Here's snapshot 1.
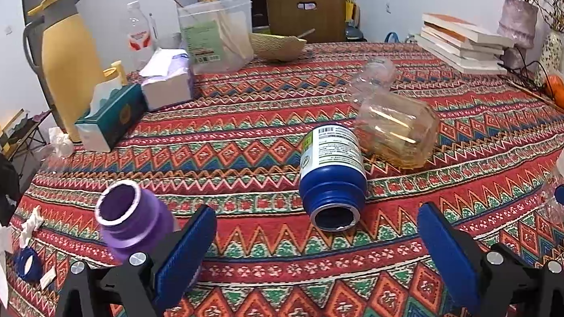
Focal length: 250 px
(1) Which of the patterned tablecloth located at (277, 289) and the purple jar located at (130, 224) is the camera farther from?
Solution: The patterned tablecloth is the more distant one.
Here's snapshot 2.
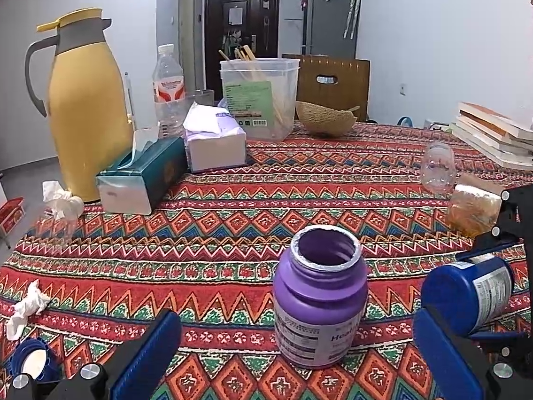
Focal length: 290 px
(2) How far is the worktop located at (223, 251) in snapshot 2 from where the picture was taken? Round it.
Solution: The depth is 12 in.
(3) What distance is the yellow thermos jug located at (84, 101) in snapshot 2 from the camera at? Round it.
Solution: It's about 12 in away.
